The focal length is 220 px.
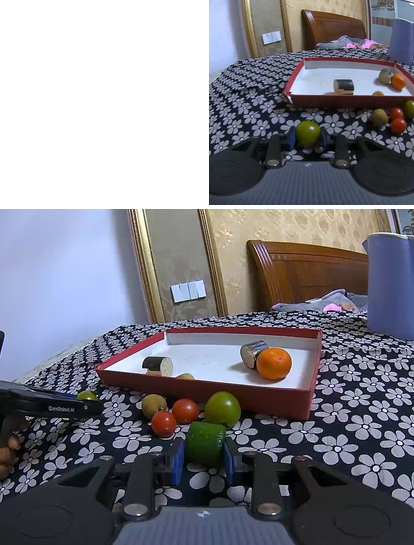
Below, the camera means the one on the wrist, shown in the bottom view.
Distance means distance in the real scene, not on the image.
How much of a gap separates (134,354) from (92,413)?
0.20 meters

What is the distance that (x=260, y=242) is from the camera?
1.17 meters

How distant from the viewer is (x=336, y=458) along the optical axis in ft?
0.46

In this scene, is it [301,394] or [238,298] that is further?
[238,298]

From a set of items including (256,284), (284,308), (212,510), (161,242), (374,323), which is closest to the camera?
(212,510)

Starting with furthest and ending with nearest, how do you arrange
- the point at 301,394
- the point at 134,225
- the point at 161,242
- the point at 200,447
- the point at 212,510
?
the point at 161,242 > the point at 134,225 > the point at 301,394 > the point at 200,447 > the point at 212,510

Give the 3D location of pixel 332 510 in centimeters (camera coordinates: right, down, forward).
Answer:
(3.6, 3.7, 4.9)

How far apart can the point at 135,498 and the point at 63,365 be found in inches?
24.61

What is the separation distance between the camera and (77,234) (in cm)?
86.1

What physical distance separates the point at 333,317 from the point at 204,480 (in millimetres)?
561

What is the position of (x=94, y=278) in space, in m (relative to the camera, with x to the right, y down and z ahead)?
(-0.566, -0.506, 0.980)

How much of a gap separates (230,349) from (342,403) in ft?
0.75

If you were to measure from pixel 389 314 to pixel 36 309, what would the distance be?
1.37 metres

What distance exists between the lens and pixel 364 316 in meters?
0.52

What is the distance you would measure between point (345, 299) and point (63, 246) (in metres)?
1.71

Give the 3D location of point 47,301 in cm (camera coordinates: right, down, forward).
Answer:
(-79.9, -39.7, 89.7)

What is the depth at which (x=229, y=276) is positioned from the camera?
120.6 centimetres

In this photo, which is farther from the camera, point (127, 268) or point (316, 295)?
point (316, 295)

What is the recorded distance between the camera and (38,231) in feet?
2.48

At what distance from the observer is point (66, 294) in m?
0.93

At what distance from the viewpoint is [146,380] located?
0.912 feet

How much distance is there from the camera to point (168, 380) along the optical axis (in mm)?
256
